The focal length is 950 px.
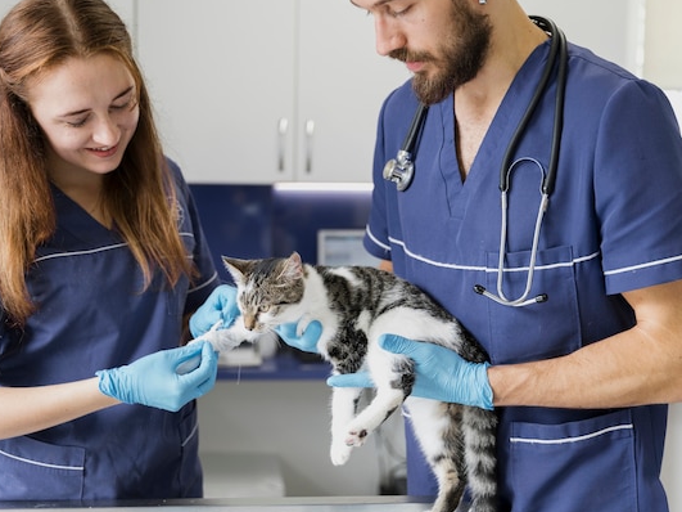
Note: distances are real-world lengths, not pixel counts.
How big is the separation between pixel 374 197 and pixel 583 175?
1.71 feet

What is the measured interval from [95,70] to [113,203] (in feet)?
0.86

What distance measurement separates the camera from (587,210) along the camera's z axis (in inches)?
53.5

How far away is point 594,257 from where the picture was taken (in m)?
1.38

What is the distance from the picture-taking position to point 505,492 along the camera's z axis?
1435 mm

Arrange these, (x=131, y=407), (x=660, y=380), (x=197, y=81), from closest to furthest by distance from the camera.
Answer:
(x=660, y=380) → (x=131, y=407) → (x=197, y=81)

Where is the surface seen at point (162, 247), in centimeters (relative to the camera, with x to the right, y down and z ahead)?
(-31, -1, 167)

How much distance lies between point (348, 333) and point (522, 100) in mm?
470

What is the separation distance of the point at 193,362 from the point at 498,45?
2.27 feet

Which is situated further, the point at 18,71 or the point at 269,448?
the point at 269,448

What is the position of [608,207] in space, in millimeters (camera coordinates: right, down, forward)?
(373, -67, 1337)

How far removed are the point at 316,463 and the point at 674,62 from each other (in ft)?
6.06

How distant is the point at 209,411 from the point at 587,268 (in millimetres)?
2221

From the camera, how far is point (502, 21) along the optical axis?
1.47 meters

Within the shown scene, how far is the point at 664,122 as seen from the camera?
1345mm

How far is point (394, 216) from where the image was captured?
1724 millimetres

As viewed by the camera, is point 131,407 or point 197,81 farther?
point 197,81

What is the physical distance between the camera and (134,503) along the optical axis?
4.84ft

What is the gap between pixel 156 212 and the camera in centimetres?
168

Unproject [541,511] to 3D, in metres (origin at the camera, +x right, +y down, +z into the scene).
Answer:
(0.30, 0.38, 1.42)

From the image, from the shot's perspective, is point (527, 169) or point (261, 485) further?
point (261, 485)

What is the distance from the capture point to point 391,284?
61.8 inches

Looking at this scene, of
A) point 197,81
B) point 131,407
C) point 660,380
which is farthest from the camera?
point 197,81
